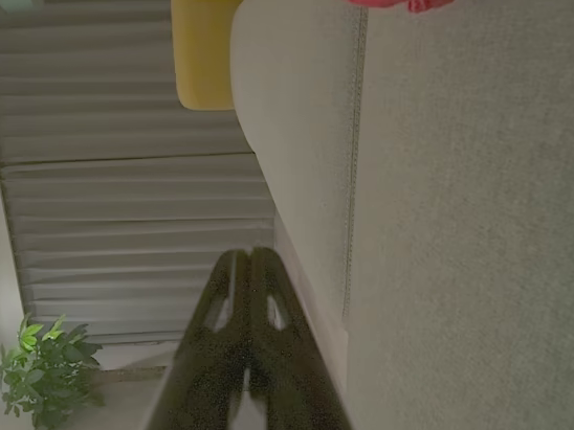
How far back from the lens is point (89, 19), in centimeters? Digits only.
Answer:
320.6
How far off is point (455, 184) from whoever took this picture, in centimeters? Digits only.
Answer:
23.9
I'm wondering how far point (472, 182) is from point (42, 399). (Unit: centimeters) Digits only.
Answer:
351.2
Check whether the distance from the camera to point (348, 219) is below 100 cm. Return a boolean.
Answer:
True
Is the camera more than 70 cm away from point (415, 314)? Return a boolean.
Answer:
False
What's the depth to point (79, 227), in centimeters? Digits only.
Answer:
358.9
